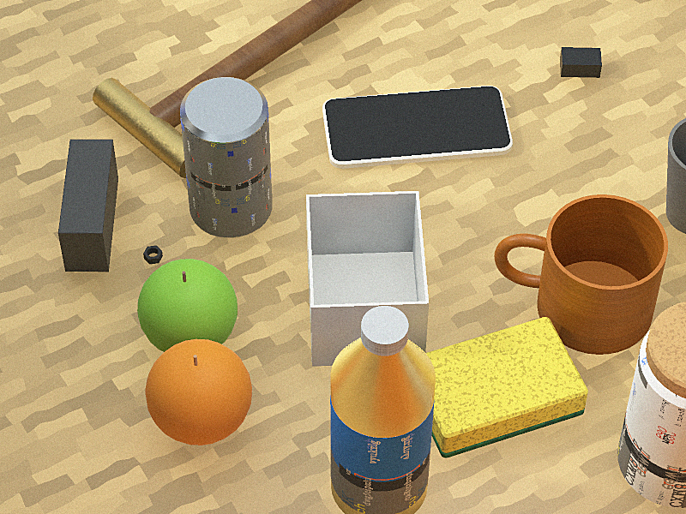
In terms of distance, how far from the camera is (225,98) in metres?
1.399

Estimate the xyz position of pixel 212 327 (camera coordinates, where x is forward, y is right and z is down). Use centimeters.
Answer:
(136.1, -9.5, 5.1)

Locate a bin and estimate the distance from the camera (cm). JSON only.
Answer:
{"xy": [364, 265], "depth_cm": 145.3}

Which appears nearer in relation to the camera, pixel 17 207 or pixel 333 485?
pixel 333 485

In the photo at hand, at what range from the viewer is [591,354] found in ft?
4.615

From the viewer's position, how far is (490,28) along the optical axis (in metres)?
1.615

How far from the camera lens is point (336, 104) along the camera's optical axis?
1549 mm

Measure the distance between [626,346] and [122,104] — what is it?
45.3cm

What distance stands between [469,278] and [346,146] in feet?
0.527

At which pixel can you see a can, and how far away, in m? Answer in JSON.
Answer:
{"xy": [227, 156], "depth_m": 1.391}

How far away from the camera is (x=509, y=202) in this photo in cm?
149.7

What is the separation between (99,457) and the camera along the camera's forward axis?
1.350 metres

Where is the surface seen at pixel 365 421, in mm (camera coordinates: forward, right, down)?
(1211, 15, 106)

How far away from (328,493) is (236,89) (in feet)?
1.021

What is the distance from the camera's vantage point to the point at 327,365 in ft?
4.590

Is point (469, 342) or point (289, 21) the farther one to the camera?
point (289, 21)

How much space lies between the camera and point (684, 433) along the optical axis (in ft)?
4.082

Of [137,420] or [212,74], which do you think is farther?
[212,74]

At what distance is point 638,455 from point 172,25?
1.915 feet
